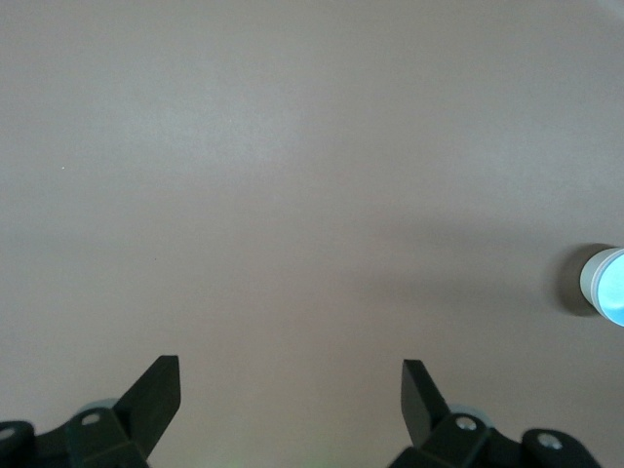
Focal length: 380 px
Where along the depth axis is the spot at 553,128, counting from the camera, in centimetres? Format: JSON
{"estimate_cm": 55.6}

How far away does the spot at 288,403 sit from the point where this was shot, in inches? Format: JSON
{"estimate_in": 25.6}

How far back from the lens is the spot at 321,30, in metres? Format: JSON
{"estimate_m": 0.550}

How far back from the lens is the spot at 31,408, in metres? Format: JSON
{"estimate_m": 0.680}

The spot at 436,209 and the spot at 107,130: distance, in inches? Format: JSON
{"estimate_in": 20.8}

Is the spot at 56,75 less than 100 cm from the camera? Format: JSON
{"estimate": true}

